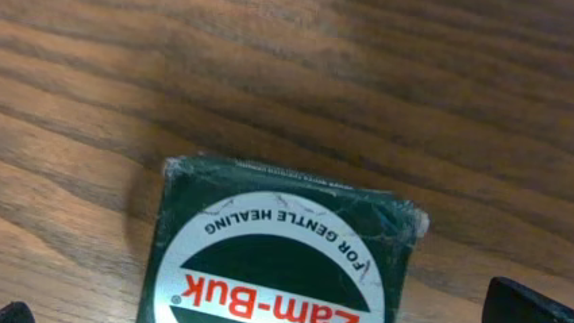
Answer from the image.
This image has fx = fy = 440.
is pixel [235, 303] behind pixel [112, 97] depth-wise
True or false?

false

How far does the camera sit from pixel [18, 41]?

13.3 centimetres

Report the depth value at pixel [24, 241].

13.1 centimetres

